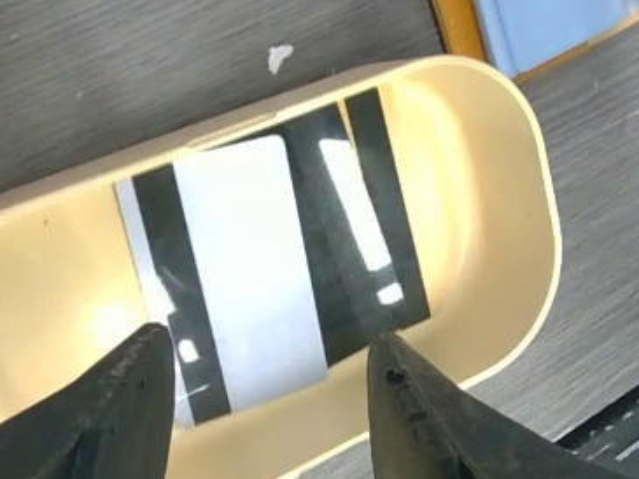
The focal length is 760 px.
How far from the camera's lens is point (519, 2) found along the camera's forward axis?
264 millimetres

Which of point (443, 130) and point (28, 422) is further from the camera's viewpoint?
point (443, 130)

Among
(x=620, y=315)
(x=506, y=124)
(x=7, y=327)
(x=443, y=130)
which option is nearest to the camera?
(x=7, y=327)

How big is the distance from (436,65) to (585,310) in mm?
145

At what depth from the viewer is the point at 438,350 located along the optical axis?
0.261m

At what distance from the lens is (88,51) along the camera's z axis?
21.5 cm

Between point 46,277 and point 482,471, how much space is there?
6.63 inches

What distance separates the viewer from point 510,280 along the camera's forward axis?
0.261 meters

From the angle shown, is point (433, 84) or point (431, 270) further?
point (431, 270)

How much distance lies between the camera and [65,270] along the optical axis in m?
0.218

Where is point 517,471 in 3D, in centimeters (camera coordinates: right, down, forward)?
(2.0, 2.4, 7.9)

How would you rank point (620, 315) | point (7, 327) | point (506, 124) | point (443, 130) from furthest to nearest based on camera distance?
point (620, 315)
point (443, 130)
point (506, 124)
point (7, 327)

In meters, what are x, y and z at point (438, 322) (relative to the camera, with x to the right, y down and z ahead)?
(0.042, 0.030, 0.272)

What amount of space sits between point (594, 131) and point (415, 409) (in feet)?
0.758

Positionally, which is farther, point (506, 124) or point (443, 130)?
point (443, 130)

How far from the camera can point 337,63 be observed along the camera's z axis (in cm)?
24.9

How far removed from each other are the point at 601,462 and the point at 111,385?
0.284m

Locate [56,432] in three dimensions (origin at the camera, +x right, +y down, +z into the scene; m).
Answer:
(-0.032, 0.024, 0.090)

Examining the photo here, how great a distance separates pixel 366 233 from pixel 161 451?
139mm

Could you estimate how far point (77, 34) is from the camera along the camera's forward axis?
0.699 feet

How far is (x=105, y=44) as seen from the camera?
0.712ft

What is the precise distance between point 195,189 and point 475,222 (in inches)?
4.07

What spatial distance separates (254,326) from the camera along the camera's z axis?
244 mm
